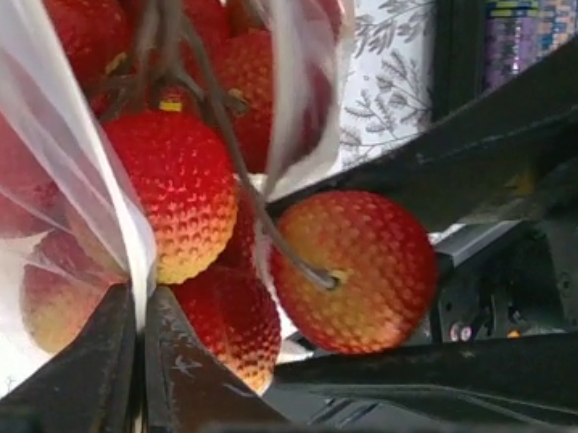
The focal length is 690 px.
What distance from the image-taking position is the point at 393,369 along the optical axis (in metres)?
0.154

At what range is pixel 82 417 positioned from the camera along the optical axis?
75mm

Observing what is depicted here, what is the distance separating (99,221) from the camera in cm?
13.1

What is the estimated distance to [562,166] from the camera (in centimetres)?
16.4

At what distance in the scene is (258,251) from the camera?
0.537ft

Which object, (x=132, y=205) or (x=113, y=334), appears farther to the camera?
(x=132, y=205)

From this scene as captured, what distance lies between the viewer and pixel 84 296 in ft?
0.489

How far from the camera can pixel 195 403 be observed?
0.273ft

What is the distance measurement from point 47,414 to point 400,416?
0.373 m

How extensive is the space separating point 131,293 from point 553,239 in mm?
121

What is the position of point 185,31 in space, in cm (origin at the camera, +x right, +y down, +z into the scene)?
(-2.5, -4.5, 16.6)

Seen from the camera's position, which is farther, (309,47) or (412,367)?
(309,47)

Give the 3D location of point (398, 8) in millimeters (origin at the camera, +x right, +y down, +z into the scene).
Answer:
(62, -122, 424)

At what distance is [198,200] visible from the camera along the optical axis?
14.1 centimetres

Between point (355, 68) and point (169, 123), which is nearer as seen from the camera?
point (169, 123)

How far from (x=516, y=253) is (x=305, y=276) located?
1.307 ft

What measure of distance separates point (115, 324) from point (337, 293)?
55 mm

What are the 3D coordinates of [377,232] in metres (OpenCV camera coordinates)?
(0.018, 0.003, 0.153)

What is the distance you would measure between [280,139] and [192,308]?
45 millimetres

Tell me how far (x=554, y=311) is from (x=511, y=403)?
1.280 feet

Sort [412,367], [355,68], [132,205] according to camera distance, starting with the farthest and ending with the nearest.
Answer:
[355,68]
[412,367]
[132,205]

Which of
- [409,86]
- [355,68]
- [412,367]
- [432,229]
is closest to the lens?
[412,367]

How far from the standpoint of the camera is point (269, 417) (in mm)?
79
